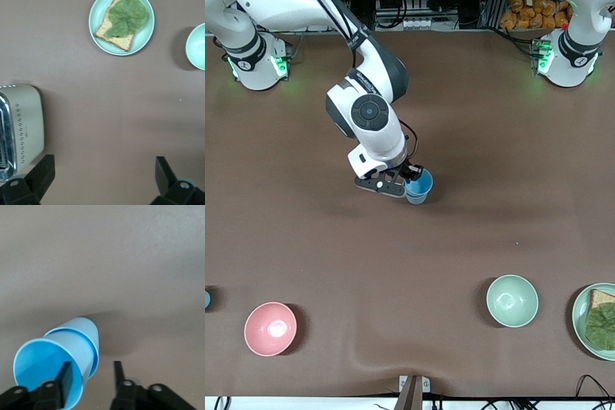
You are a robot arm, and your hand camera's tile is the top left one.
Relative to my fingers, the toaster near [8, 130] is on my left.
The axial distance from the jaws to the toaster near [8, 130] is 26.4 centimeters.
